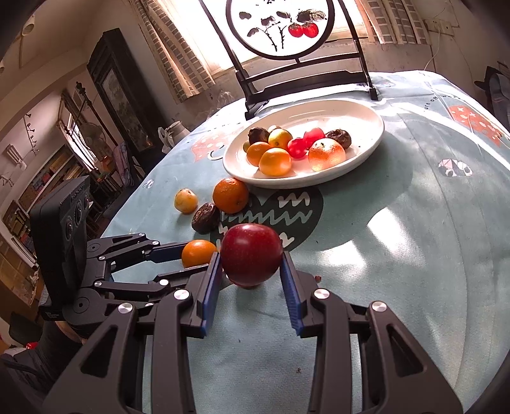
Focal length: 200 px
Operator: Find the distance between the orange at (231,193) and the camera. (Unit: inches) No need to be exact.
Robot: It's 9 inches away.
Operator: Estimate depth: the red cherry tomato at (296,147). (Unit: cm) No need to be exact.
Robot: Somewhere near 25 centimeters.
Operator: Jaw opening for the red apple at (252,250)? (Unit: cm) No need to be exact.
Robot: I'd say 4 centimeters.
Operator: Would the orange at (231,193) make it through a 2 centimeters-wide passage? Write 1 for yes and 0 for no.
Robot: 0
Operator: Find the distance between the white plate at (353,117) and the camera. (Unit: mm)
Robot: The camera is 283 millimeters from the white plate at (353,117).
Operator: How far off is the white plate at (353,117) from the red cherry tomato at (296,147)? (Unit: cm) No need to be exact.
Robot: Looks like 14 centimeters.
